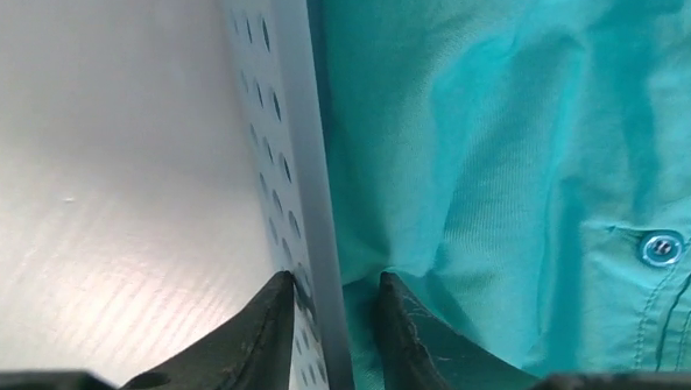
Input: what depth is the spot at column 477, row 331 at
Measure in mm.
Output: Its depth is about 180 mm.
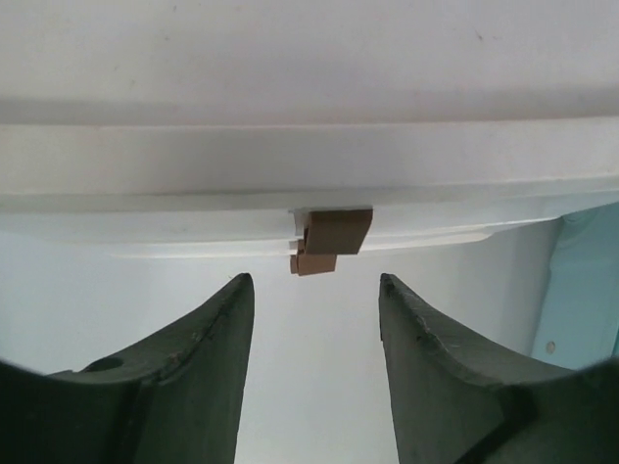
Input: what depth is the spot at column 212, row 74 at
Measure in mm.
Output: Its depth is about 103 mm.
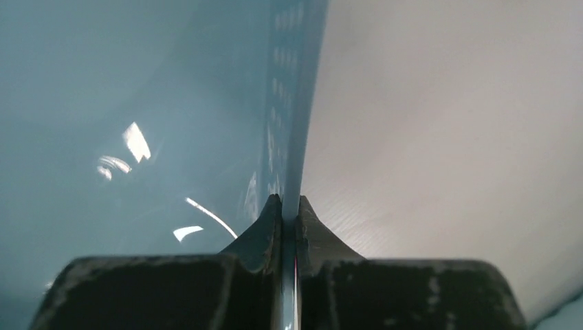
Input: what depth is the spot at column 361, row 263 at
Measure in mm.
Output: Its depth is about 34 mm.
